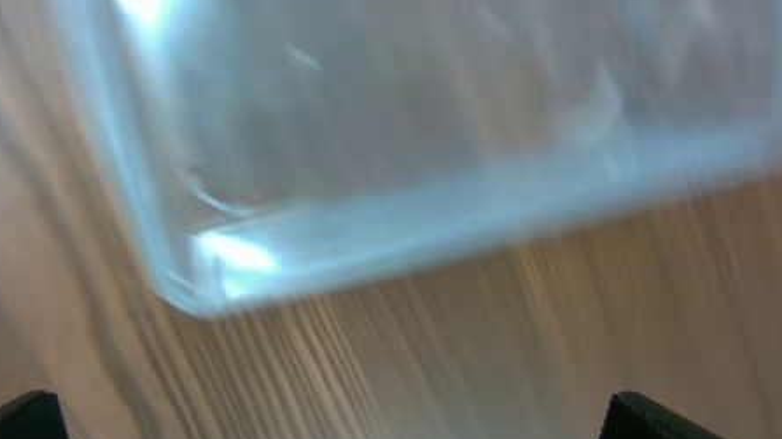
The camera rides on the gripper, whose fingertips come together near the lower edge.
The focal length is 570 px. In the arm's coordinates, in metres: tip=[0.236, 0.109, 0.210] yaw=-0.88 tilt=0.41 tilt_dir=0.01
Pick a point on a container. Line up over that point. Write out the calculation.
Container: at (401, 84)
Where the gripper would land: (228, 222)
Offset right in the picture ≈ 0.099 m
Offset up in the picture ≈ 0.077 m
Picture right, in the arm's axes = (cos(yaw), sin(yaw)) = (cos(-0.88), sin(-0.88)) = (0.637, -0.771)
Picture up, in the arm's axes = (-sin(yaw), cos(yaw)) = (0.771, 0.637)
Move = offset right · picture right + offset up · picture up = 0.099 · (0.637, -0.771) + 0.077 · (0.771, 0.637) = (0.122, -0.027) m
New position = tip + move = (0.236, 0.109) + (0.122, -0.027) = (0.358, 0.082) m
Length of the move = √(0.122² + (-0.027)²) = 0.125 m
Lined up before the move (within 0.02 m)? 0.125 ≥ 0.02, so no
